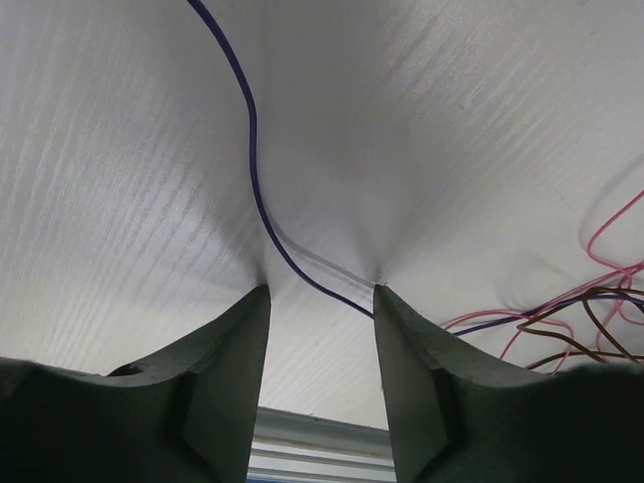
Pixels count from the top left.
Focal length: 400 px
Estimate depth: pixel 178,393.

0.061 meters.

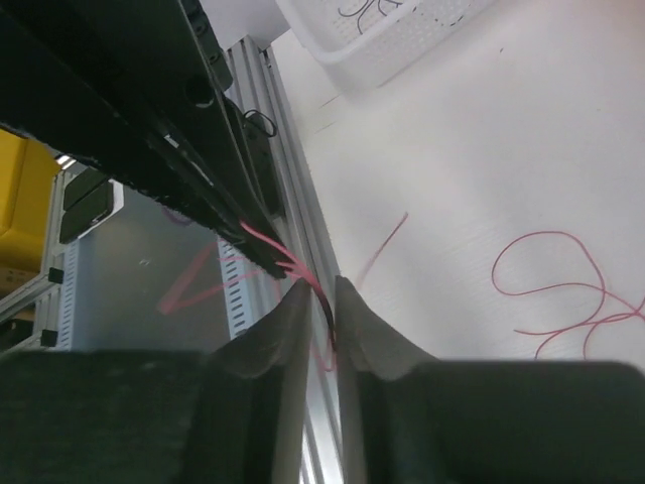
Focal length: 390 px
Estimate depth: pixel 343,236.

0.474 meters.

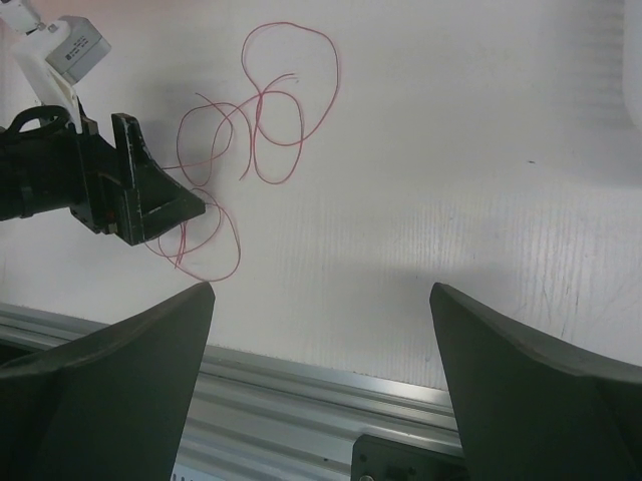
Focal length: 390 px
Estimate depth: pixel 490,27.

0.308 meters.

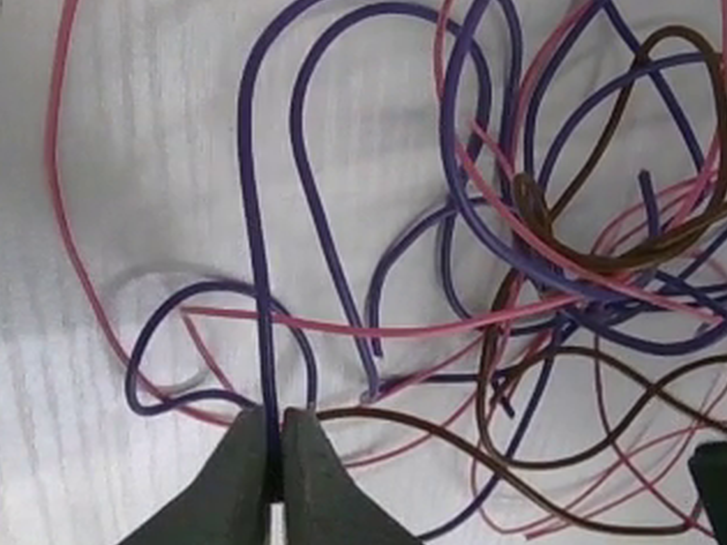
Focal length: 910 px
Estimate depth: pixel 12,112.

0.127 meters.

